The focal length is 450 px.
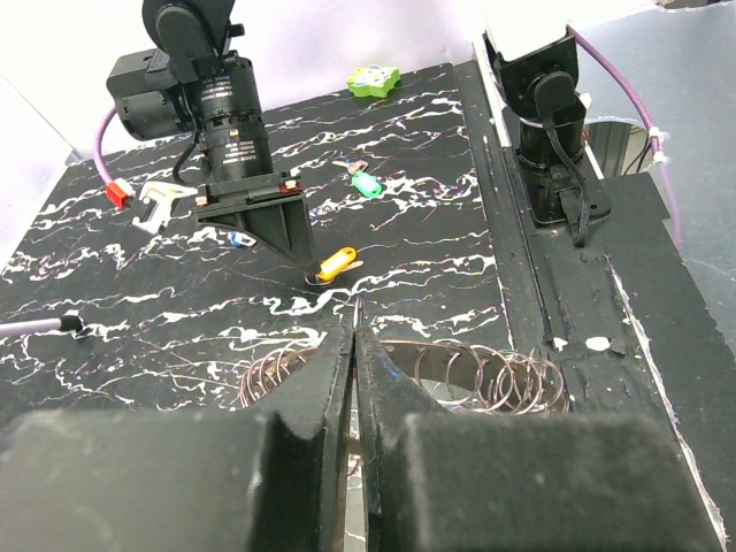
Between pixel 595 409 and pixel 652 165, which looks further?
pixel 652 165

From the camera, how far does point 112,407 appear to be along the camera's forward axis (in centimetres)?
46.0

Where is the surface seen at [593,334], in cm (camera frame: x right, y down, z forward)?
(19.3, 4.5, 36.8)

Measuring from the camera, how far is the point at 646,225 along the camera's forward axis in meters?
0.408

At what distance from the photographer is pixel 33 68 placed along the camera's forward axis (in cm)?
71.8

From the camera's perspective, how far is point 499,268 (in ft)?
1.412

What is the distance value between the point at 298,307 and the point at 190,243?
20.7cm

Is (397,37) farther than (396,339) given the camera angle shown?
Yes

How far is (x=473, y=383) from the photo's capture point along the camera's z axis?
0.370 m

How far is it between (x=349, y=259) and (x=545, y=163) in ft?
0.743

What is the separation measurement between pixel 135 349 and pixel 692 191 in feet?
1.938

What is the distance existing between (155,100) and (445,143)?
33.0cm

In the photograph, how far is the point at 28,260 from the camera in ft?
2.203

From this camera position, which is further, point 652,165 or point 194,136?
point 652,165

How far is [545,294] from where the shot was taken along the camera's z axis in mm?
402

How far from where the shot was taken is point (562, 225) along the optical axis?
43.8 cm

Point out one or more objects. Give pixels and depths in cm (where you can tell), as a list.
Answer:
- green-headed key [366,185]: 54.5 cm
- keyring [336,265]

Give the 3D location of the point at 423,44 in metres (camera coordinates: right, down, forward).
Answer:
(0.096, -0.352, 0.670)
